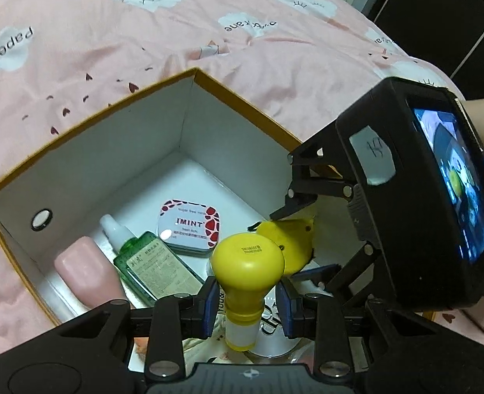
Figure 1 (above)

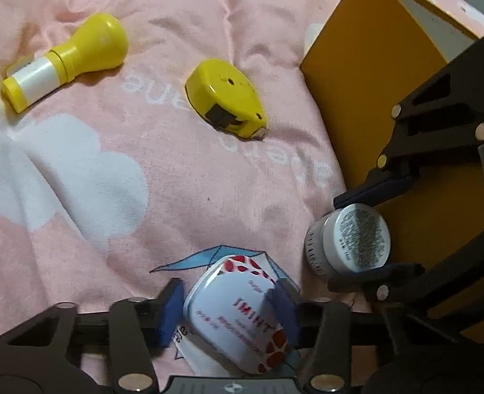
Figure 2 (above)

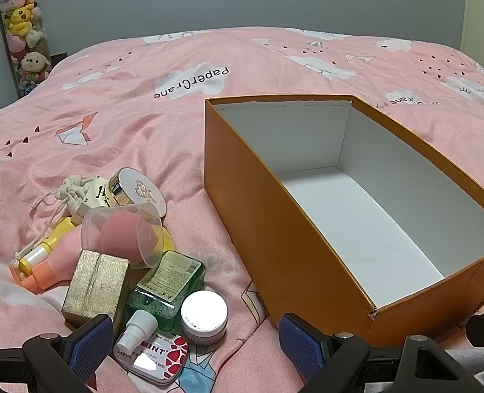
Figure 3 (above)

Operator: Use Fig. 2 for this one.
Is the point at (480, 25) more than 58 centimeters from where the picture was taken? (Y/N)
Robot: Y.
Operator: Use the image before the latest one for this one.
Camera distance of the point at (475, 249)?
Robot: Approximately 9.2 centimeters.
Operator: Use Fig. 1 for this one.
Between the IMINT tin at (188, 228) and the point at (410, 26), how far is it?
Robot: Approximately 207.5 centimeters.
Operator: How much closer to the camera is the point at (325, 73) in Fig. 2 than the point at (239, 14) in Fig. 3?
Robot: 169.9 centimeters.
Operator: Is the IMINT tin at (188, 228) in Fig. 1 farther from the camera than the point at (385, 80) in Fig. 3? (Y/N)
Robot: N.
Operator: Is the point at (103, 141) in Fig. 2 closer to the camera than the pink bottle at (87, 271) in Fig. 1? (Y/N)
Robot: Y.
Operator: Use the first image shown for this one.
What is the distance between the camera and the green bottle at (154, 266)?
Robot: Approximately 22.4 centimeters.
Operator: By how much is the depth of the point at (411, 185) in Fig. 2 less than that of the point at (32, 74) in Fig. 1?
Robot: 17.1 centimeters.
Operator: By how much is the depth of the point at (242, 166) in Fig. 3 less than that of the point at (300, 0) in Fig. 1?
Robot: 44.8 centimeters.
